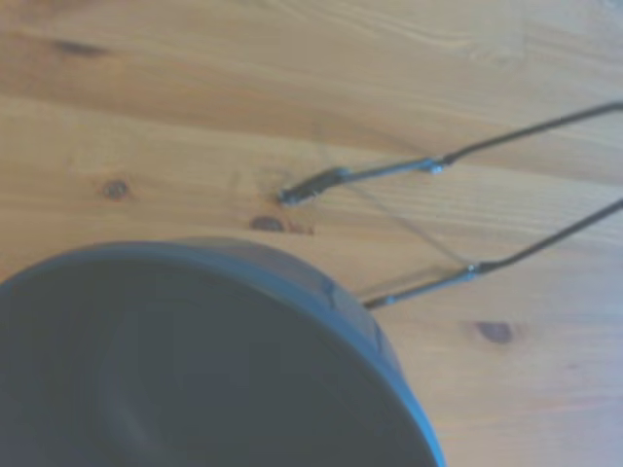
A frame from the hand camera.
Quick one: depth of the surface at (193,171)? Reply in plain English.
Roughly 317 millimetres from the viewpoint.

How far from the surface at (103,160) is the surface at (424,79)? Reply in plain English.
Around 212 millimetres, point to point.

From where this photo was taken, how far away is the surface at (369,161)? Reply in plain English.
About 363 millimetres.

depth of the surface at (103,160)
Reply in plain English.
About 301 millimetres.

